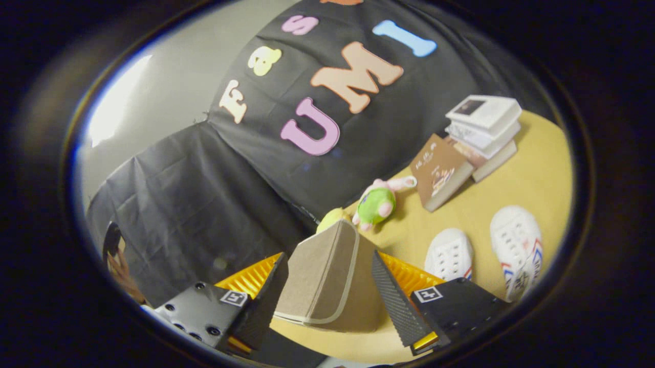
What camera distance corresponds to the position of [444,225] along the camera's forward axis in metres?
0.310

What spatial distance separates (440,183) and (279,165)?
3.051 ft

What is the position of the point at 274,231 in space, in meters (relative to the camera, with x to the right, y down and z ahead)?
(-0.345, 0.283, 0.948)

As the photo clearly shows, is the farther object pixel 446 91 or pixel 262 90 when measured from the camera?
pixel 262 90

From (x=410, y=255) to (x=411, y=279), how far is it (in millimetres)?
294

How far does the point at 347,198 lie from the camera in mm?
1022

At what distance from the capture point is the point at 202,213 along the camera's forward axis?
0.708 metres

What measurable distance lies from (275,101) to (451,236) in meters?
1.059

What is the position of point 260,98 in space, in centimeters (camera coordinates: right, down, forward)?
(-44.7, -65.8, 83.4)

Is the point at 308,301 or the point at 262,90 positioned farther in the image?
the point at 262,90

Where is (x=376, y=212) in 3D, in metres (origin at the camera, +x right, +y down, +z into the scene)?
(0.134, 0.074, 0.480)

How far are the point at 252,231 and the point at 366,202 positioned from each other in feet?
2.265

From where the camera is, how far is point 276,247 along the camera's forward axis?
0.892 metres

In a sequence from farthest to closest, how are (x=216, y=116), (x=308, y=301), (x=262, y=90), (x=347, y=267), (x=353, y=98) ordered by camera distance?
(x=216, y=116) > (x=262, y=90) > (x=353, y=98) > (x=347, y=267) > (x=308, y=301)

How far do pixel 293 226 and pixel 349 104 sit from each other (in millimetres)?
893

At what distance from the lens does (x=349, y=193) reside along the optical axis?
100.4cm

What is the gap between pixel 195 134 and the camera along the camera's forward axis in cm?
91.3

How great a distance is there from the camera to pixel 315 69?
639 millimetres

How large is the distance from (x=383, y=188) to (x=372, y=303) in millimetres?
366

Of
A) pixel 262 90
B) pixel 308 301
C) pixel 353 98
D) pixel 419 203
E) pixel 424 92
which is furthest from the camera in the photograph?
pixel 262 90

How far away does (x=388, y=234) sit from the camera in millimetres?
455

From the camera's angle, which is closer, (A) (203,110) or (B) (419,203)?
(B) (419,203)

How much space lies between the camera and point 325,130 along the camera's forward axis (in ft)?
2.767
